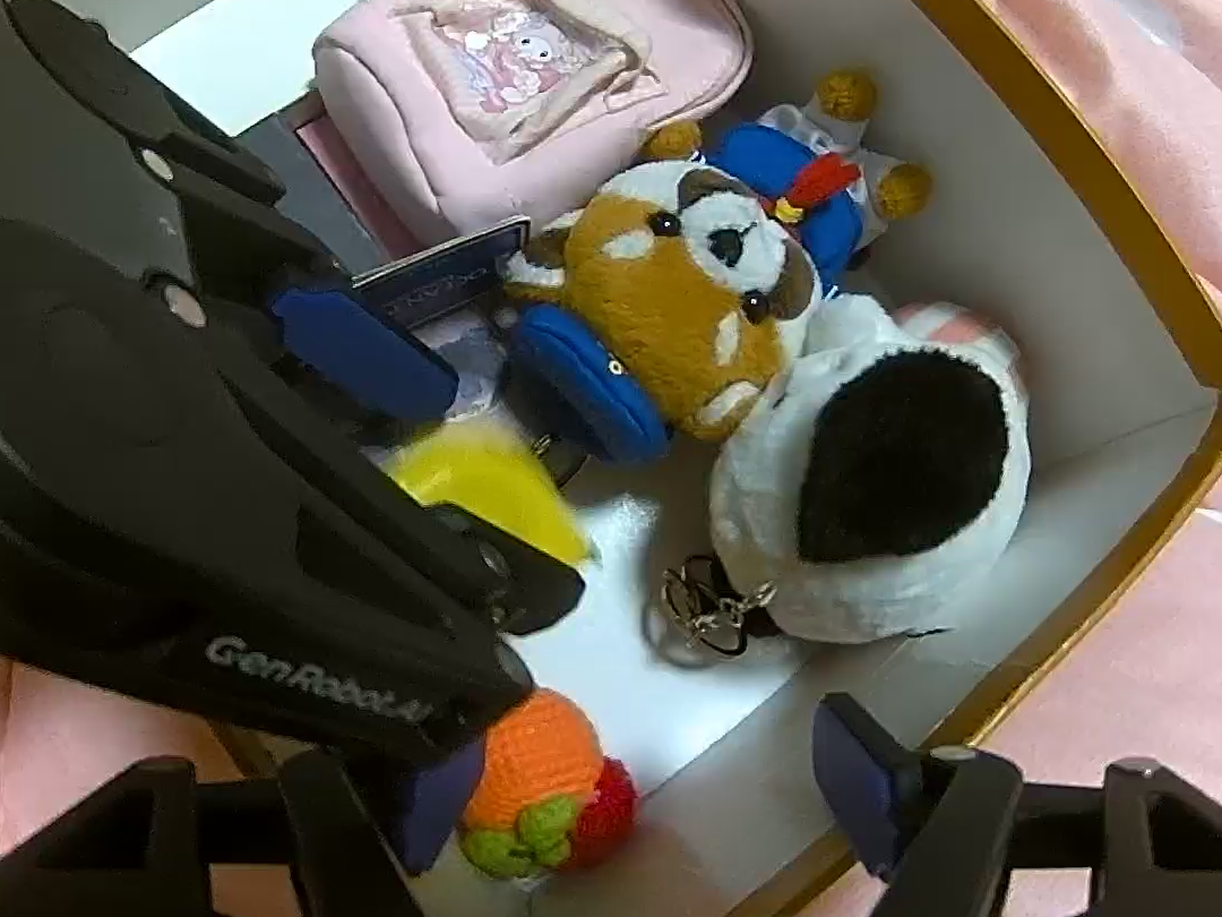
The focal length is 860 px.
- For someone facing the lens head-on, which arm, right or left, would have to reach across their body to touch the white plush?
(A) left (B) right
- B
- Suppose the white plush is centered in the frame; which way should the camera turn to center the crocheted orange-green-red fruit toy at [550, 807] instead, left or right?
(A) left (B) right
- A
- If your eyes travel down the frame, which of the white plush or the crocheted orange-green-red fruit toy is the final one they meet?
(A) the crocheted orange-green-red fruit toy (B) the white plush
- A
